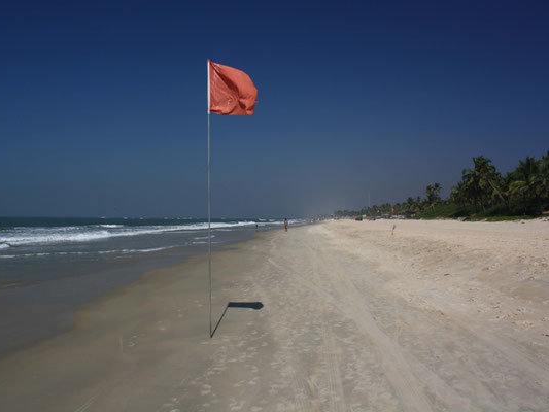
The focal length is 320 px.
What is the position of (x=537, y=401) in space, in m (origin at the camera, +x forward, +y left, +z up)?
(4.01, -3.26, -2.43)

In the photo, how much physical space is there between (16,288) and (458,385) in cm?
1374

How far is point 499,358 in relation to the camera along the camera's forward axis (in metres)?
5.17

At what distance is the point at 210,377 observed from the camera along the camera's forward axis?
4.77 metres

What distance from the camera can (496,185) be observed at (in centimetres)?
6568

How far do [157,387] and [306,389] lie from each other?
2.14 m

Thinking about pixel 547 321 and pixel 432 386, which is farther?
pixel 547 321

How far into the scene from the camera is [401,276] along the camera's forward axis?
12.1m

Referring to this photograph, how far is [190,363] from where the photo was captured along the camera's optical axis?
5.30 meters

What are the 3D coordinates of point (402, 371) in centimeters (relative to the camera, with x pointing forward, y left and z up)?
(485, -194, -252)

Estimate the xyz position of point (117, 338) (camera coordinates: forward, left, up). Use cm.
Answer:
(656, 330, -279)

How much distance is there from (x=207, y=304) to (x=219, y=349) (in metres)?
3.38

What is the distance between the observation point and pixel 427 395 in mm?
4227

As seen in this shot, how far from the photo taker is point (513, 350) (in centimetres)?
542

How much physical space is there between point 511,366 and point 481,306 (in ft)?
11.0

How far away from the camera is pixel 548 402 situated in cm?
398

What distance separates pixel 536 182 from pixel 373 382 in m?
59.6

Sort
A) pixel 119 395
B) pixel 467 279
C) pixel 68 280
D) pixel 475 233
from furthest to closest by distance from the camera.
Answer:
pixel 475 233 > pixel 68 280 > pixel 467 279 > pixel 119 395

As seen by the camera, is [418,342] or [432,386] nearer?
[432,386]

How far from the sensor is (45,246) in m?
27.2

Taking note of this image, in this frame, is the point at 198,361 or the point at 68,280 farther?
the point at 68,280

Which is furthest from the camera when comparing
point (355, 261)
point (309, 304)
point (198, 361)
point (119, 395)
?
point (355, 261)

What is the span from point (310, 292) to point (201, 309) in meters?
3.59
